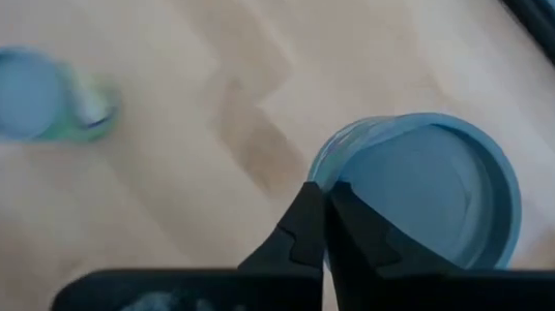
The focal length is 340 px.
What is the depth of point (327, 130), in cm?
31.6
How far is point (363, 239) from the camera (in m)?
0.068
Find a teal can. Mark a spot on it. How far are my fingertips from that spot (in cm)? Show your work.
Where the fingertips would meet: pixel (318, 199), depth ≈ 10.9 cm
Teal can: pixel (34, 100), depth ≈ 22.7 cm
Forward = object depth − fingertip depth = 22.7 − 10.9 = 11.8 cm
Right of the fingertips ≈ -18.2 cm
Down from the fingertips ≈ -4.7 cm
Straight-line distance = √(forward² + right² + down²) = √(11.8² + (-18.2)² + (-4.7)²) = 22.2 cm
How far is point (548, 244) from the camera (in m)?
0.326
